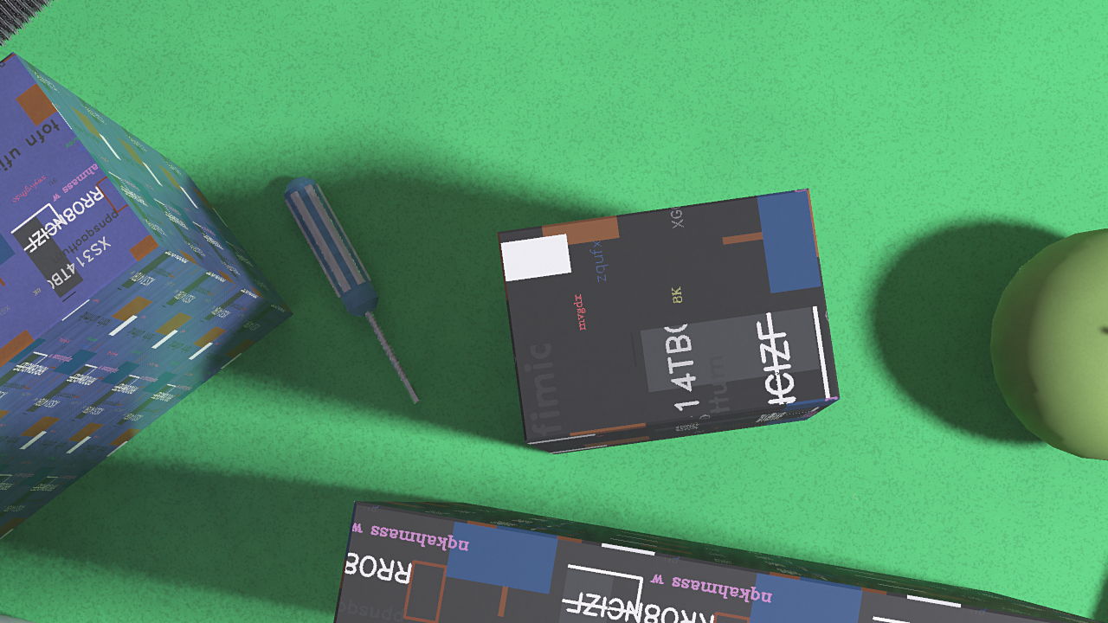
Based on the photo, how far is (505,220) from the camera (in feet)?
2.678

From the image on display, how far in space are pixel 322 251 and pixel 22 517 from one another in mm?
151

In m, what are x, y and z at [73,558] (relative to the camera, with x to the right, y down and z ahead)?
(-0.182, 0.093, 0.814)

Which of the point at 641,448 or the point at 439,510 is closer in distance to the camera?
the point at 439,510

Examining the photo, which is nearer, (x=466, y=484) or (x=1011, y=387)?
(x=1011, y=387)

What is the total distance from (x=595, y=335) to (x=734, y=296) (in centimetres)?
4.3

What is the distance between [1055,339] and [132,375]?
0.312 meters

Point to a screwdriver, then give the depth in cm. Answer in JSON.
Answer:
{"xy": [339, 261], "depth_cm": 80.5}

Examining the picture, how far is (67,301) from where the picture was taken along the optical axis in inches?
23.63

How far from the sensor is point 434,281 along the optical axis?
2.676ft

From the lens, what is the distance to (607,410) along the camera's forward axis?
64.5 centimetres

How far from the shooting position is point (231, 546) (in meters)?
0.811

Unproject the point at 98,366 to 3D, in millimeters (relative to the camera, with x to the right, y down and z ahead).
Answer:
(-144, 17, 678)

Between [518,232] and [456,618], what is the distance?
162 mm

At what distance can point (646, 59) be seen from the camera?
2.687ft

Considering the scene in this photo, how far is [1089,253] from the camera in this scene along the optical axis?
0.740 meters

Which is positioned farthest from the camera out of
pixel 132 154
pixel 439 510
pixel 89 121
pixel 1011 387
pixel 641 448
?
pixel 641 448

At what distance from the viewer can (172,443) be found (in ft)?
2.676
